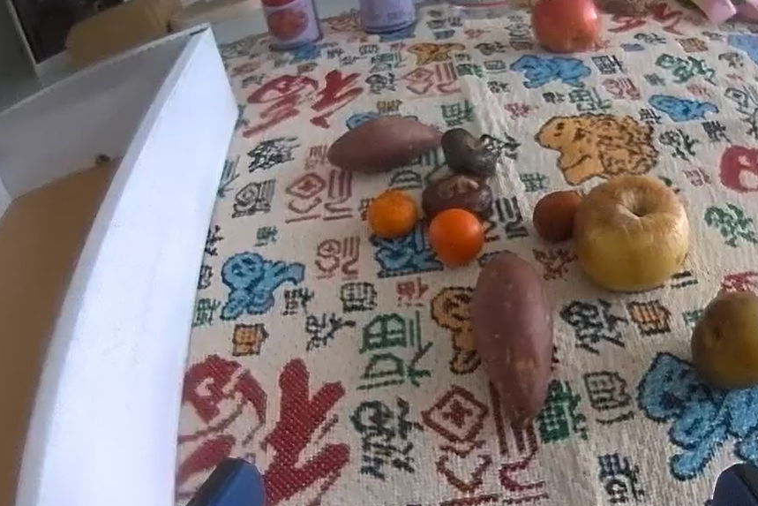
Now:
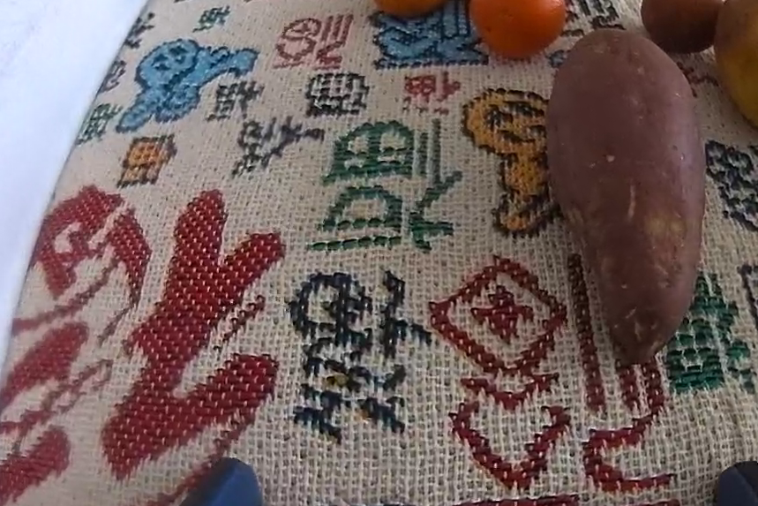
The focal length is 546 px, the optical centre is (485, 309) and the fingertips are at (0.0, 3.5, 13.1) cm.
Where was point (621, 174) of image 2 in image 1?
[502, 343]
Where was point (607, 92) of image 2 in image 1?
[494, 302]
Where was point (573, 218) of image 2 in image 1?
[485, 364]
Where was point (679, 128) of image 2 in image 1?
[531, 314]
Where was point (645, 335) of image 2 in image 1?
[520, 417]
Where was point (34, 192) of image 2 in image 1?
[176, 358]
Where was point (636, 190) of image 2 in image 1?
[510, 349]
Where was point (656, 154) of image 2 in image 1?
[518, 330]
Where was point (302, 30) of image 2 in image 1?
[329, 249]
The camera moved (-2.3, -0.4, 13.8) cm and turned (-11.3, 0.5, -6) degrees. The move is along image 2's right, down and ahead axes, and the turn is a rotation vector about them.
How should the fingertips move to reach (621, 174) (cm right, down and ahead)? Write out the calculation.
Same point in image 1: (502, 343)
Lens distortion: small
Without the rotation = (502, 343) rotated by (11.3, -0.5, 6) degrees = (499, 236)
Disparity in x = 499 - 621 = -122 px
Pixels from centre = 499 - 485 = 14 px
Depth = (focal length * move right - pixels from centre * move ahead) / disparity = (546 * (-2.3) - 14 * 13.8) / (-122) = (-1255.8 - 193.2) / (-122) = -1449 / (-122) = 11.9 cm
Right of the camera: about 3.1 cm
Down from the camera: about -3.1 cm
Offset = (right, down, depth) - fingertips = (3.1, -3.1, 11.9) - (0.0, 3.5, 13.1) = (3.1, -6.6, -1.2) cm
Would the fingertips close on that exact spot? no
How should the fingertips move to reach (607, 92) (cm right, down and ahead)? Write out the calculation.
Same point in image 1: (494, 302)
Lens distortion: too large to triangulate
Depth by eye: about 11.7 cm
Right of the camera: about 2.8 cm
Down from the camera: about -5.0 cm
Offset = (right, down, depth) - fingertips = (2.8, -5.0, 11.7) - (0.0, 3.5, 13.1) = (2.8, -8.5, -1.4) cm
Would the fingertips close on that exact spot? no
